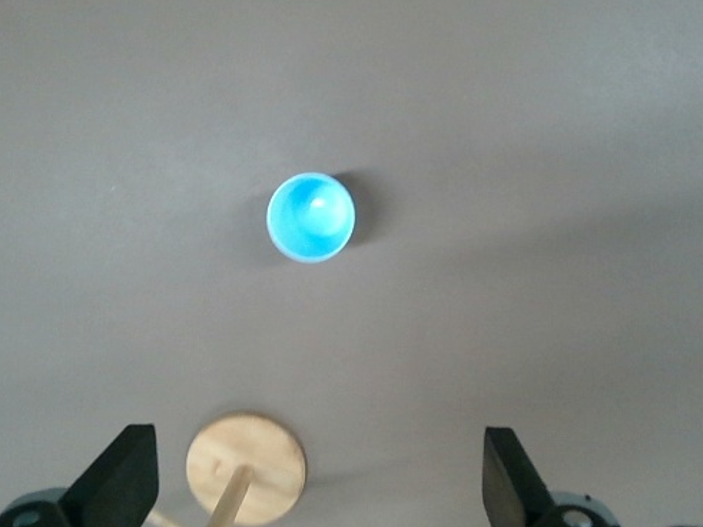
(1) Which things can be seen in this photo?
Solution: A blue cup, a round wooden piece with a rod, and two black gripper fingers
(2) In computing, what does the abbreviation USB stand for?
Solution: Universal Serial Bus
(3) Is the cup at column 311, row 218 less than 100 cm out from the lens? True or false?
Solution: True.
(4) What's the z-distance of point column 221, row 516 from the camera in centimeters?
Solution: 53.3
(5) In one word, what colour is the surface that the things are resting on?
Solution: Grey
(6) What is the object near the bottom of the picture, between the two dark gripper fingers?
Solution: It is a round wooden disc with a wooden rod sticking up from it.
